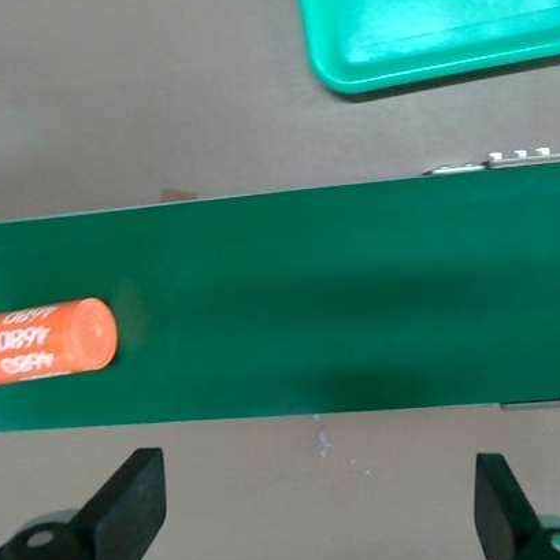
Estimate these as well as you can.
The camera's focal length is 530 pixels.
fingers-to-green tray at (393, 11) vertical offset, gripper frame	Up 22 cm.
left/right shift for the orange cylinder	Left 17 cm.
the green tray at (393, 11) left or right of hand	Right.
